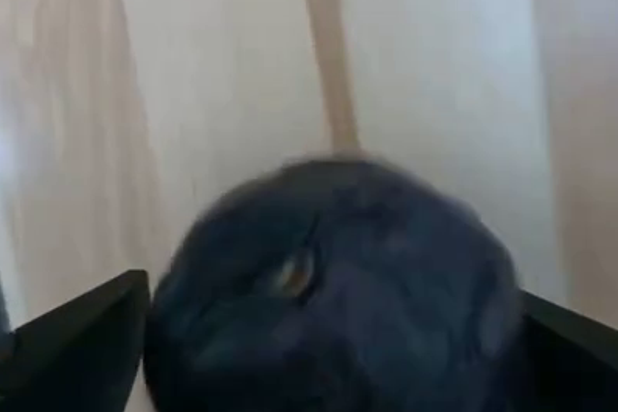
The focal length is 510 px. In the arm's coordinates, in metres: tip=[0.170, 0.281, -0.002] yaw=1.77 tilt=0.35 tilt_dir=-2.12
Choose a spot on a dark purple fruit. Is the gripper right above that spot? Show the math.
Dark purple fruit: pixel (328, 311)
Where the gripper would land: (308, 290)
Error right in the picture ≈ 0.009 m
Error up in the picture ≈ 0.007 m (measured parallel to the ground, though from here the point appears below the landing spot)
Picture right, in the arm's axes = (cos(yaw), sin(yaw)) = (cos(1.77), sin(1.77)) = (-0.198, 0.980)
Picture up, in the arm's axes = (-sin(yaw), cos(yaw)) = (-0.980, -0.198)
Move = error right · picture right + error up · picture up = 0.009 · (-0.198, 0.980) + 0.007 · (-0.980, -0.198) = (-0.009, 0.007) m
Target = tip + move = (0.170, 0.281) + (-0.009, 0.007) = (0.161, 0.288) m
Length of the move = √((-0.009)² + 0.007²) = 0.011 m
Lined up (within 0.02 m)? 0.011 < 0.02, so yes
